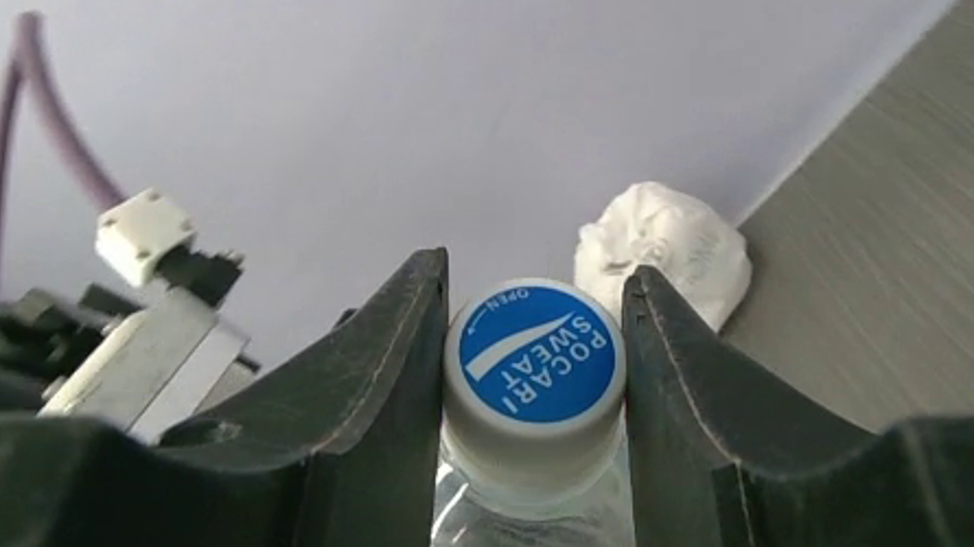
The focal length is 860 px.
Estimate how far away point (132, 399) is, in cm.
18.9
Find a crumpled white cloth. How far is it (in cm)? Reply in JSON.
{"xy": [664, 250], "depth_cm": 70.5}
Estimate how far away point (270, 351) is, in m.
0.864
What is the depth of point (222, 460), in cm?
6.2
